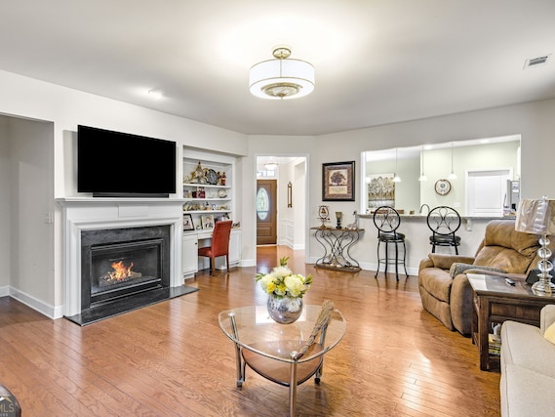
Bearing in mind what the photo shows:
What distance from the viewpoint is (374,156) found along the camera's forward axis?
7.50 m

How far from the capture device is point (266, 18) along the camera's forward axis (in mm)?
2305

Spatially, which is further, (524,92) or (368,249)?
(368,249)

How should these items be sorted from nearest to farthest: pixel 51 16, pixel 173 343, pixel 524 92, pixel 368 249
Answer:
pixel 51 16 < pixel 173 343 < pixel 524 92 < pixel 368 249

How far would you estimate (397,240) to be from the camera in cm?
534

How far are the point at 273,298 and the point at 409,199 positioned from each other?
7.06m

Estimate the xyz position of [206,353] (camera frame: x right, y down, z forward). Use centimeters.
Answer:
(-61, 122, 268)

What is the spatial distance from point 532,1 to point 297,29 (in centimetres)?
157

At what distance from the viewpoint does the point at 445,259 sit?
3960 millimetres

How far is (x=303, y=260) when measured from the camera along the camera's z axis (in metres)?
7.23

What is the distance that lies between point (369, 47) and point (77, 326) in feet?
12.7

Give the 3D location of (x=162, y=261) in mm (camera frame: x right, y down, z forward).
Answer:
(-1690, 772, 4617)

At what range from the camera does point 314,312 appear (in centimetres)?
257

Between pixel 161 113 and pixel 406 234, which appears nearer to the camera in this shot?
pixel 161 113

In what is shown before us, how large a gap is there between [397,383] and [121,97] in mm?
4218

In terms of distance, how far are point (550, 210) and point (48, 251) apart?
4751 mm

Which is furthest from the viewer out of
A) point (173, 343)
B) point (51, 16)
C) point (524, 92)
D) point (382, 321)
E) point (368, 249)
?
point (368, 249)

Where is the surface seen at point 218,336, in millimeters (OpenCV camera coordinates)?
(-567, 1211, 3009)

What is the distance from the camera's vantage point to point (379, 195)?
8479mm

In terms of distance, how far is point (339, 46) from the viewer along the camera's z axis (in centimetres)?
276

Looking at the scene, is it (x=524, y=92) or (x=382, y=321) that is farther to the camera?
(x=524, y=92)

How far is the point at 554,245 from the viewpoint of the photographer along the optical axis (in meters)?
2.92

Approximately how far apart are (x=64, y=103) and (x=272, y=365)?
3588 mm
